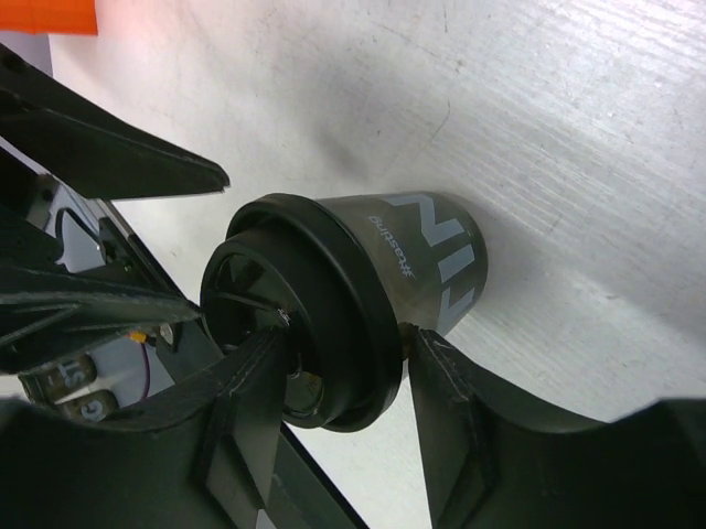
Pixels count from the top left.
Check the photo: how much farther is point <640, 353> than point <223, 379>? Tell me briefly.

The gap is 8 cm.

Is point <528, 360> nearer than 10 cm to the camera or not?

no

What's the camera's distance to point <425, 414>? Tell me briefly.

12 cm or so.

